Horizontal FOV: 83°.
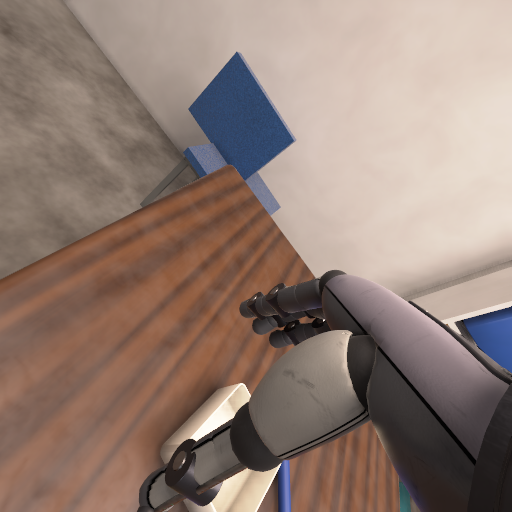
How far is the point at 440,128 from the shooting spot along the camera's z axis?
142.7cm

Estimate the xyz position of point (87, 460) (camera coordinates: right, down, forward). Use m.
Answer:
(-0.178, 0.216, 0.307)

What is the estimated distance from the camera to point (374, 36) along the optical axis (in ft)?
4.43

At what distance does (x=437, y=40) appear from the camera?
1283mm

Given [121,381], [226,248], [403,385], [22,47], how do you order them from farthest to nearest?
1. [22,47]
2. [226,248]
3. [121,381]
4. [403,385]

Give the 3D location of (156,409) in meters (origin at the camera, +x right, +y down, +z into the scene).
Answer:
(-0.130, 0.201, 0.381)

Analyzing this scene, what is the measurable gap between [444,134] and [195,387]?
1635 mm

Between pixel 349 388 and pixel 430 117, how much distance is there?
173.6 cm

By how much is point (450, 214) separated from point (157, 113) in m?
1.88

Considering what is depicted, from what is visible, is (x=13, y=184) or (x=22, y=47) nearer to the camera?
(x=13, y=184)

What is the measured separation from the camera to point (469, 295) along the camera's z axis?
5.104 feet

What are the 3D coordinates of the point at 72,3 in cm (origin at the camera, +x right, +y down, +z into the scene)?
(-111.3, -153.1, 176.0)

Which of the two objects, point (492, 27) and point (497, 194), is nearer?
point (492, 27)

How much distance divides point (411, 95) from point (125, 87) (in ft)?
5.50

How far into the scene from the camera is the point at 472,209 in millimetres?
1543

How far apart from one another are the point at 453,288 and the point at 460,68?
111.5 cm

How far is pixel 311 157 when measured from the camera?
1.70m

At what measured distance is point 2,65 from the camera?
4.238 feet

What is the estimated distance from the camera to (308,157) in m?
1.71

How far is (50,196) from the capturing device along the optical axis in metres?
1.20

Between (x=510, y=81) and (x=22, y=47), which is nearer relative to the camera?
(x=510, y=81)

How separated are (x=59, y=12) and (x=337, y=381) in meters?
2.48

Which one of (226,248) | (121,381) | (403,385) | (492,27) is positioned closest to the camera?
(403,385)
